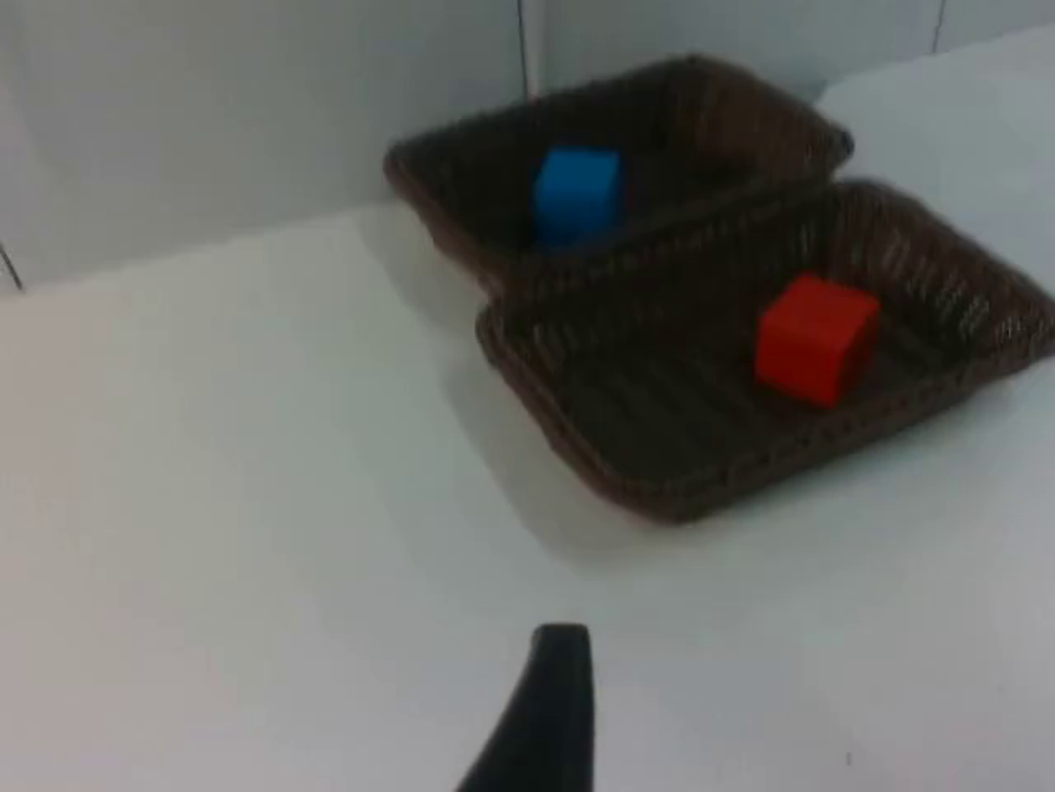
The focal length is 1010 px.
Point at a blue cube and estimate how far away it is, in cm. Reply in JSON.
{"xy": [577, 188], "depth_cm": 66.6}
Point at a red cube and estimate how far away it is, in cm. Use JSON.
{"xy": [818, 330], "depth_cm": 55.6}
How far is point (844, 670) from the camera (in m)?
0.47
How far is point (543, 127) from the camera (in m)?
0.76
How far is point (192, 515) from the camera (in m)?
0.56
